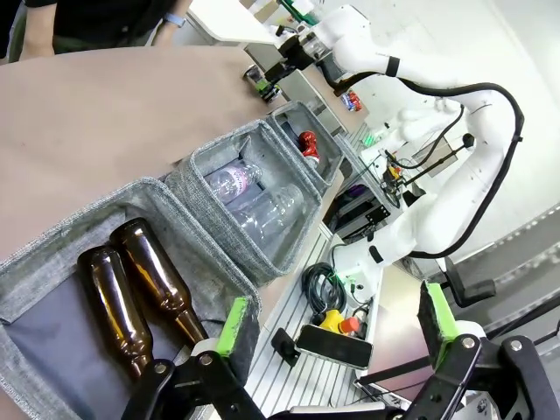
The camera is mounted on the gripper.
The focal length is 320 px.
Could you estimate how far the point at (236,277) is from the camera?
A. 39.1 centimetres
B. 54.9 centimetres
A.
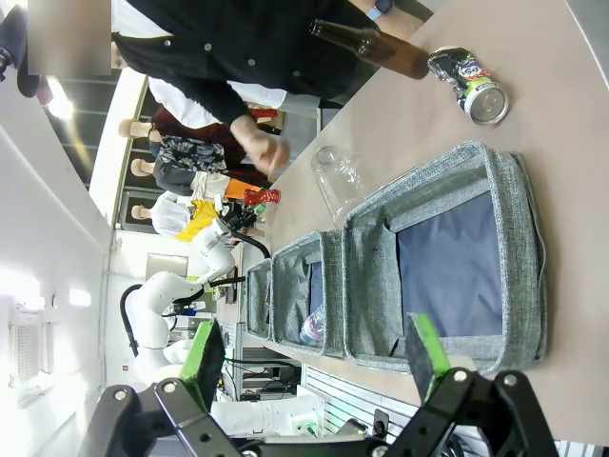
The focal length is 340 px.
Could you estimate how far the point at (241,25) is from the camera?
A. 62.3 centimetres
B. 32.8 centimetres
A.
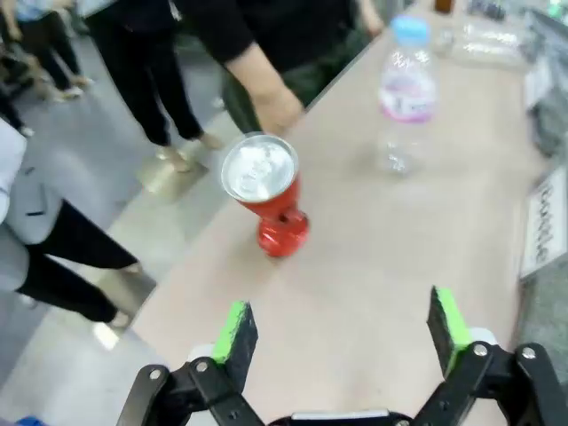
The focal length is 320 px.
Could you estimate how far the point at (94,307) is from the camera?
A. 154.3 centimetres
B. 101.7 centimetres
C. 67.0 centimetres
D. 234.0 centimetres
B.
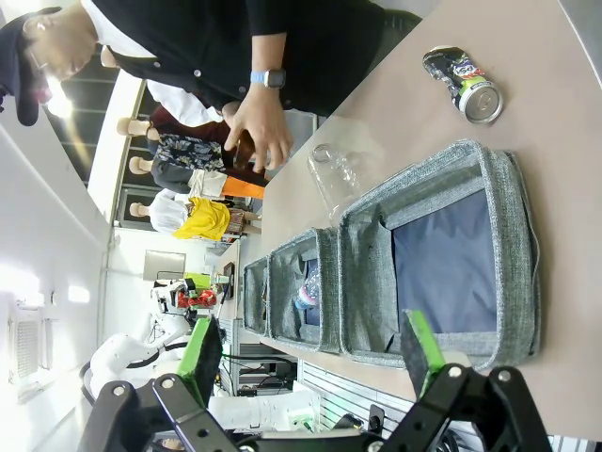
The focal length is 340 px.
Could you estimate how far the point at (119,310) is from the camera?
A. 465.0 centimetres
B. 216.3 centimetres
A.
